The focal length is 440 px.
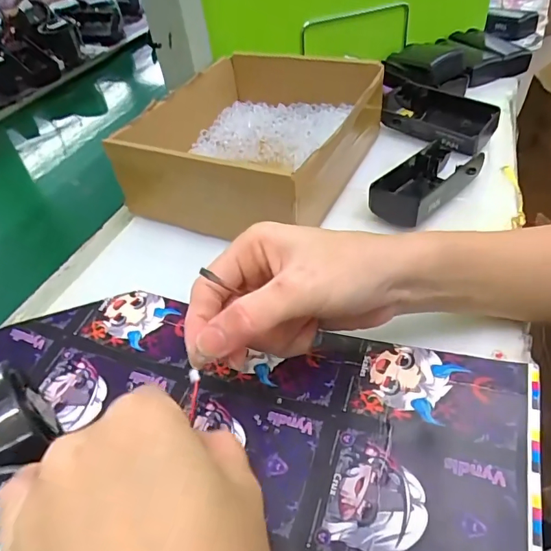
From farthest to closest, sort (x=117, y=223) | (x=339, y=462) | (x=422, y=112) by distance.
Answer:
(x=422, y=112) > (x=117, y=223) > (x=339, y=462)

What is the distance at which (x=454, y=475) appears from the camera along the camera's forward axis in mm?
203

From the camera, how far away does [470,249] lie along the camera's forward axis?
22.7cm

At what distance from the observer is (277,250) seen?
209mm

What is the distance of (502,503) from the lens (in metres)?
0.191

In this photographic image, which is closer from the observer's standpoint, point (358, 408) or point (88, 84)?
point (358, 408)

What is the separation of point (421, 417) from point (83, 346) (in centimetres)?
21.0

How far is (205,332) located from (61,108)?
0.692 metres

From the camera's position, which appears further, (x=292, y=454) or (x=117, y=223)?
(x=117, y=223)

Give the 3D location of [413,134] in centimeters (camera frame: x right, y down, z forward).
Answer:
(13.5, -13.8, 42.9)

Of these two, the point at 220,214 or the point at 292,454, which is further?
the point at 220,214

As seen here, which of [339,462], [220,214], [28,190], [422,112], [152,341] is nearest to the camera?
[339,462]

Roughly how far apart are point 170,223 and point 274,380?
0.187 m

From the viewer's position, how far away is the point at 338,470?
8.48 inches

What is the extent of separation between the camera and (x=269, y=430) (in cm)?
23.5

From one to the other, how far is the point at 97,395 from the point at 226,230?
6.58 inches

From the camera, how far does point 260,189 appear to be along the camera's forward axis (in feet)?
1.010

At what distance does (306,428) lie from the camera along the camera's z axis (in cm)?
23.2

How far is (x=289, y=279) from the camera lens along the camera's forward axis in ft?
0.628

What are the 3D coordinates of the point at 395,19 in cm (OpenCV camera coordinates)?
(14.3, -30.5, 52.1)

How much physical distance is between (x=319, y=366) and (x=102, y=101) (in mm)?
699

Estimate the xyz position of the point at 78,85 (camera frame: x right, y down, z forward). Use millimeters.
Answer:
(-324, -312, 719)

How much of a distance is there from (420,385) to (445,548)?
2.97 inches
